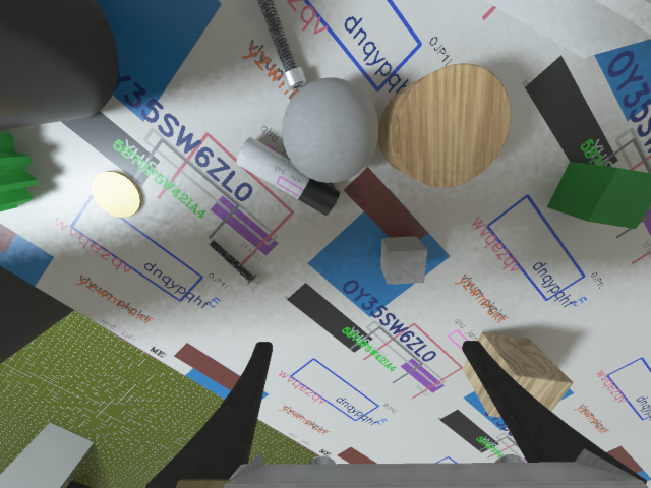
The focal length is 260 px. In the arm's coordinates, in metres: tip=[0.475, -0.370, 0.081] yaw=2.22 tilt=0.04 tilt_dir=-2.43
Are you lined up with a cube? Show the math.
Cube: at (403, 259)
Where the gripper would land: (352, 269)
Error right in the image ≈ 0.023 m
Error up in the image ≈ 0.016 m
Image right, in the arm's axes = (cos(yaw), sin(yaw)) = (cos(2.22), sin(2.22)) = (-0.605, 0.797)
Image up, in the arm's axes = (-sin(yaw), cos(yaw)) = (-0.797, -0.605)
Move = error right × image right + error up × image up = 0.023 × (-0.605, 0.797) + 0.016 × (-0.797, -0.605) = (-0.027, 0.009) m
Target = tip + move = (0.475, -0.370) + (-0.027, 0.009) = (0.448, -0.361) m
Distance to move = √((-0.027)² + 0.009²) = 0.028 m
Lined up (within 0.02 m)? 0.028 ≥ 0.02, so no
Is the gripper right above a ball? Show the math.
Ball: at (330, 130)
Where the gripper would land: (352, 269)
Error right in the image ≈ -0.014 m
Error up in the image ≈ 0.077 m
Image right, in the arm's axes = (cos(yaw), sin(yaw)) = (cos(2.22), sin(2.22)) = (-0.605, 0.797)
Image up, in the arm's axes = (-sin(yaw), cos(yaw)) = (-0.797, -0.605)
Move = error right × image right + error up × image up = -0.014 × (-0.605, 0.797) + 0.077 × (-0.797, -0.605) = (-0.053, -0.058) m
Target = tip + move = (0.475, -0.370) + (-0.053, -0.058) = (0.422, -0.428) m
Distance to move = √((-0.053)² + (-0.058)²) = 0.079 m
Lined up (within 0.02 m)? 0.079 ≥ 0.02, so no
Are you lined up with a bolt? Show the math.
Bolt: at (236, 263)
Where the gripper would land: (352, 269)
Error right in the image ≈ -0.067 m
Error up in the image ≈ 0.007 m
Image right, in the arm's axes = (cos(yaw), sin(yaw)) = (cos(2.22), sin(2.22)) = (-0.605, 0.797)
Image up, in the arm's axes = (-sin(yaw), cos(yaw)) = (-0.797, -0.605)
Move = error right × image right + error up × image up = -0.067 × (-0.605, 0.797) + 0.007 × (-0.797, -0.605) = (0.035, -0.058) m
Target = tip + move = (0.475, -0.370) + (0.035, -0.058) = (0.510, -0.428) m
Distance to move = √(0.035² + (-0.058)²) = 0.068 m
Lined up (within 0.02 m)? 0.068 ≥ 0.02, so no
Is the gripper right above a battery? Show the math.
Battery: at (286, 176)
Where the gripper would land: (352, 269)
Error right in the image ≈ -0.034 m
Error up in the image ≈ 0.057 m
Image right, in the arm's axes = (cos(yaw), sin(yaw)) = (cos(2.22), sin(2.22)) = (-0.605, 0.797)
Image up, in the arm's axes = (-sin(yaw), cos(yaw)) = (-0.797, -0.605)
Move = error right × image right + error up × image up = -0.034 × (-0.605, 0.797) + 0.057 × (-0.797, -0.605) = (-0.025, -0.062) m
Target = tip + move = (0.475, -0.370) + (-0.025, -0.062) = (0.450, -0.432) m
Distance to move = √((-0.025)² + (-0.062)²) = 0.067 m
Lined up (within 0.02 m)? 0.067 ≥ 0.02, so no
